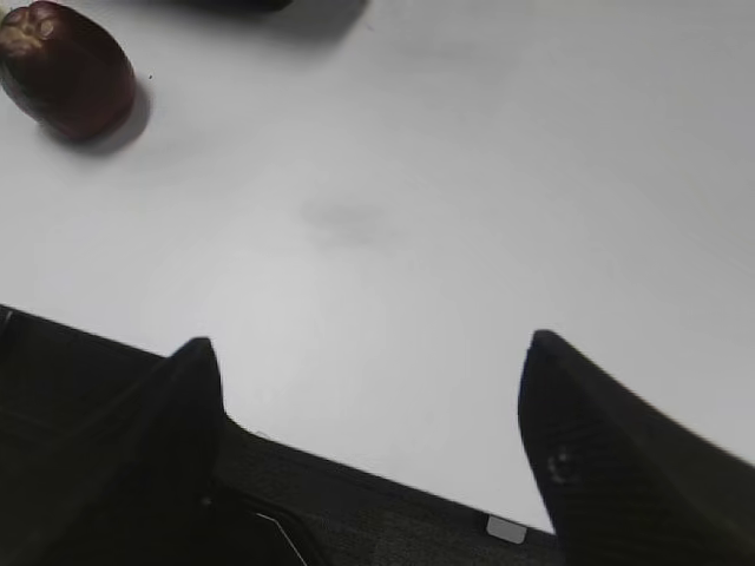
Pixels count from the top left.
- How far back from the lens is the dark red apple seen at (65, 71)? Use a full sentence.
- Seen from the camera, the dark red apple seen at (65, 71) lies at a depth of 343 millimetres.
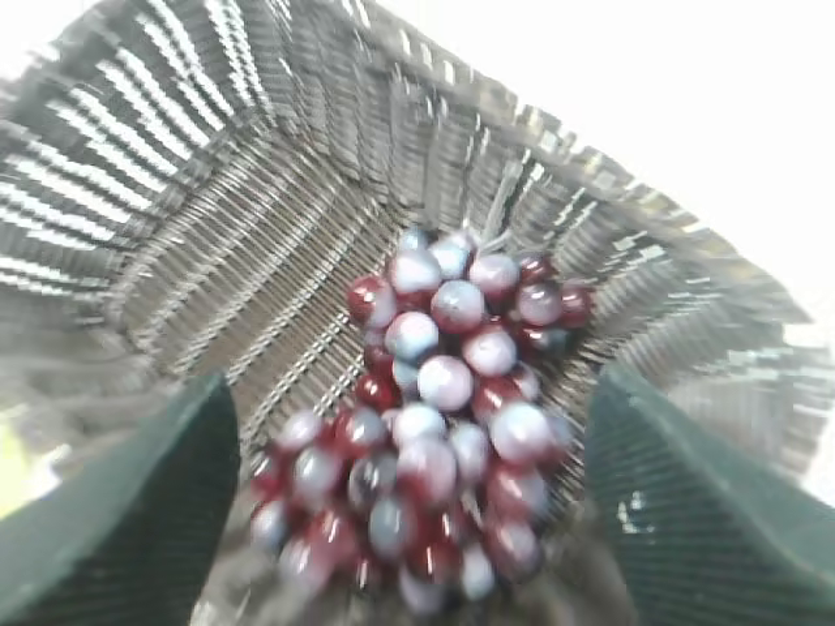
- How far back from the lens is the grape seen at (431, 417)? Use a full sentence.
- Seen from the camera, the grape seen at (431, 417) lies at a depth of 222 millimetres.
